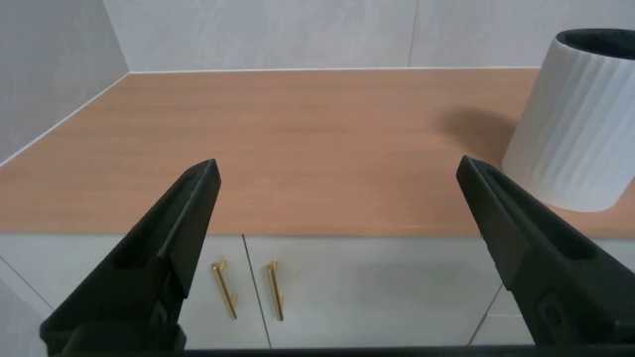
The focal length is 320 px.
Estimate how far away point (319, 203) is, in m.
0.46
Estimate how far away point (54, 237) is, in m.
0.45
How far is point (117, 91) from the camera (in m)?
0.81
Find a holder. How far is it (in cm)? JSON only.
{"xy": [580, 119], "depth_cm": 37.1}
